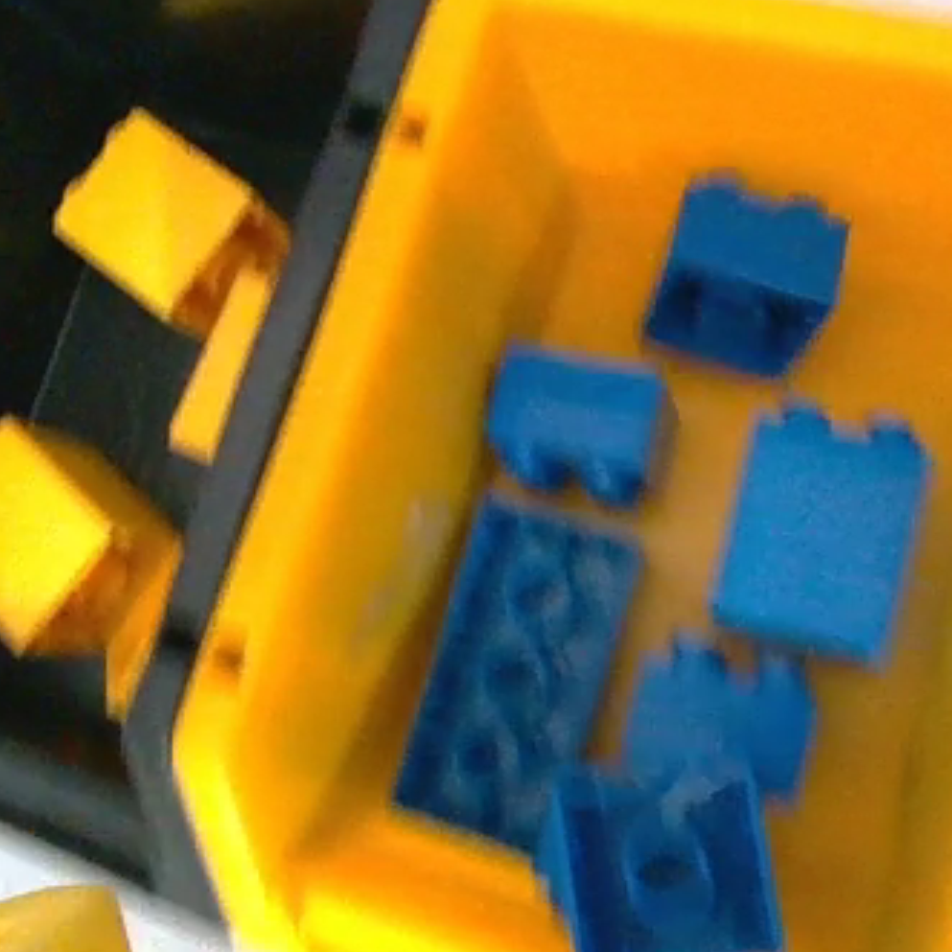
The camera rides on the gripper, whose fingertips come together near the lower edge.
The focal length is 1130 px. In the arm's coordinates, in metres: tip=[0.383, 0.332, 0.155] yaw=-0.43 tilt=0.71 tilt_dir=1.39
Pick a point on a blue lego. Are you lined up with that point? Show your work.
Blue lego: at (749, 289)
Where the gripper would land if it went straight down: (661, 865)
Gap right in the image ≈ 0.018 m
Gap up in the image ≈ 0.102 m
Image right, in the arm's axes = (cos(yaw), sin(yaw)) = (cos(-0.43), sin(-0.43)) = (0.909, -0.417)
Image up, in the arm's axes = (-sin(yaw), cos(yaw)) = (0.417, 0.909)
Move = gap right * image right + gap up * image up = 0.018 * (0.909, -0.417) + 0.102 * (0.417, 0.909) = (0.059, 0.085) m
Target = tip + move = (0.383, 0.332) + (0.059, 0.085) = (0.442, 0.417) m
Length of the move = sqrt(0.059^2 + 0.085^2) = 0.103 m
Lined up (within 0.02 m)? 0.103 >= 0.02, so no
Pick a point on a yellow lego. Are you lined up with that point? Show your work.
Yellow lego: at (159, 217)
Where the gripper would land if it went straight down: (661, 865)
Gap right in the image ≈ -0.104 m
Gap up in the image ≈ 0.131 m
Image right, in the arm's axes = (cos(yaw), sin(yaw)) = (cos(-0.43), sin(-0.43)) = (0.909, -0.417)
Image up, in the arm's axes = (-sin(yaw), cos(yaw)) = (0.417, 0.909)
Move = gap right * image right + gap up * image up = -0.104 * (0.909, -0.417) + 0.131 * (0.417, 0.909) = (-0.040, 0.162) m
Target = tip + move = (0.383, 0.332) + (-0.040, 0.162) = (0.343, 0.494) m
Length of the move = sqrt((-0.040)^2 + 0.162^2) = 0.167 m
Lined up (within 0.02 m)? 0.167 >= 0.02, so no
